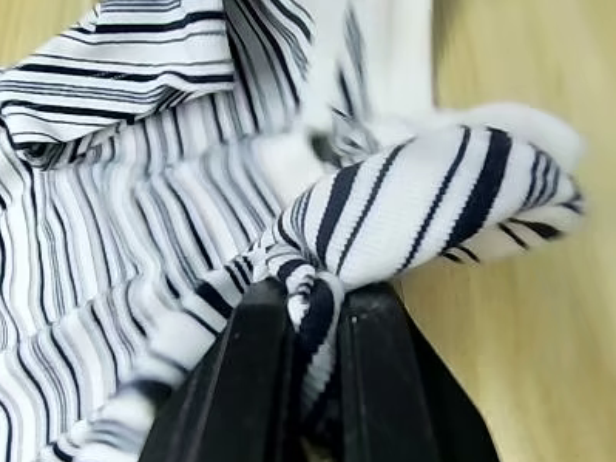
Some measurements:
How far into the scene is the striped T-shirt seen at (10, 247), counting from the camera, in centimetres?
It's 21.3 cm away.

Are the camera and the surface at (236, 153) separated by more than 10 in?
no

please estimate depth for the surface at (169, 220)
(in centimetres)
It's about 17.3 cm away.

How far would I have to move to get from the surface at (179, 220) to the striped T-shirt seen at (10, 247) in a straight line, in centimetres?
Just about 9.5 cm.

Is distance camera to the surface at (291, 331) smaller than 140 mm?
yes

